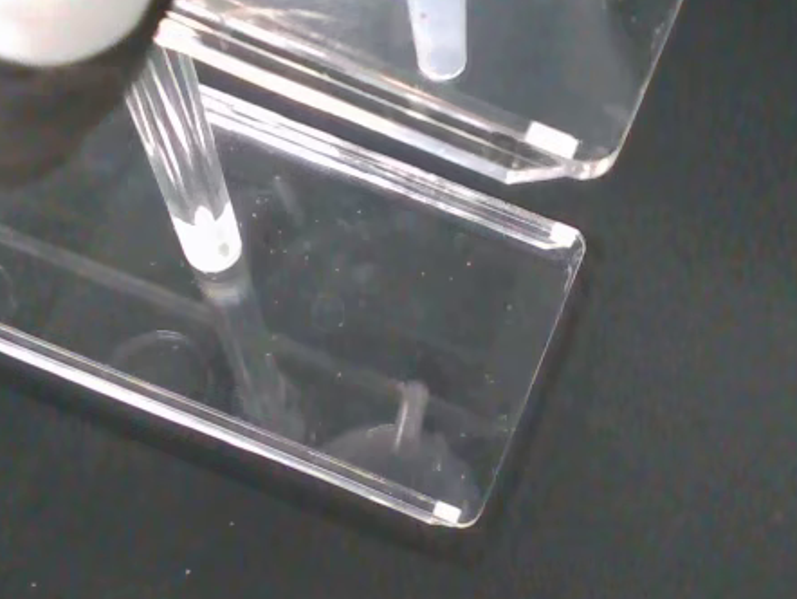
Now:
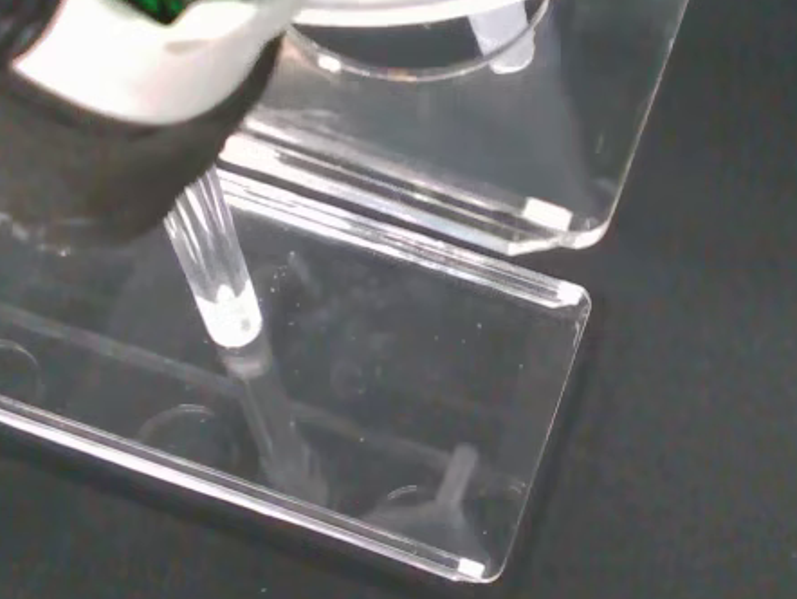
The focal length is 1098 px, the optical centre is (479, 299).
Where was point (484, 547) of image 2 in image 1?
[461, 492]
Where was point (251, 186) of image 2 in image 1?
[235, 105]
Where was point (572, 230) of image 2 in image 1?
[577, 158]
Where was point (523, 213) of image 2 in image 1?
[525, 138]
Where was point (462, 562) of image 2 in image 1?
[438, 505]
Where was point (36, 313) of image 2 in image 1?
[8, 226]
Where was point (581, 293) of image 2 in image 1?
[575, 235]
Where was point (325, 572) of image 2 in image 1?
[297, 509]
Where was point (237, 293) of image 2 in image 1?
[216, 216]
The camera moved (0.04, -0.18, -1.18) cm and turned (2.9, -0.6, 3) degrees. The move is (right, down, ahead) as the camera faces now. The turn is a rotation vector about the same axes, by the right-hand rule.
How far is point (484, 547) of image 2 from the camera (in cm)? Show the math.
Same point in image 1: (461, 492)
Lens distortion: small
With the camera's turn undone = (461, 492) rotated by (-2.9, 0.6, -3) degrees = (484, 550)
Disparity in y = 550 - 547 = 3 px, too small to triangulate
Depth ≈ 30.8 cm
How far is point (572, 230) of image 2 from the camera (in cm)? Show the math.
Same point in image 1: (577, 158)
Lens distortion: small
With the camera's turn undone = (577, 158) rotated by (-2.9, 0.6, -3) degrees = (582, 209)
Disparity in y = 209 - 230 = -21 px
Pixels from centre = 209 - 299 = -90 px
Depth = (focal length × move down - pixels from centre × move ahead) / disparity = (1098 × (-0.18) - (-90) × (-1.18)) / (-21) = (-197.64 - 106.2) / (-21) = -303.84 / (-21) = 14.5 cm
